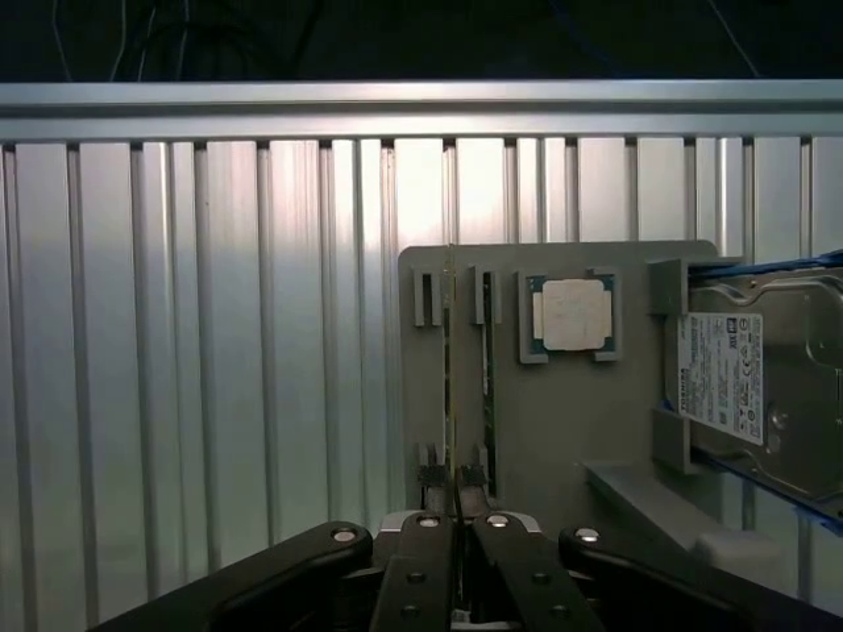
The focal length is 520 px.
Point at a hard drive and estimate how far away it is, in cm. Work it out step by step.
Position in the image: (739, 382)
Edges: (754, 267), (754, 481)
Apparent size = 481 - 267 = 214 px
Actual size ≈ 10.4 cm
Distance = focal length · actual size / apparent size = 520 · 10.4 / 214 = 25.3 cm
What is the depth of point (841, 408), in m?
0.196
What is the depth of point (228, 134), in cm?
33.0
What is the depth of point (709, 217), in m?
0.341
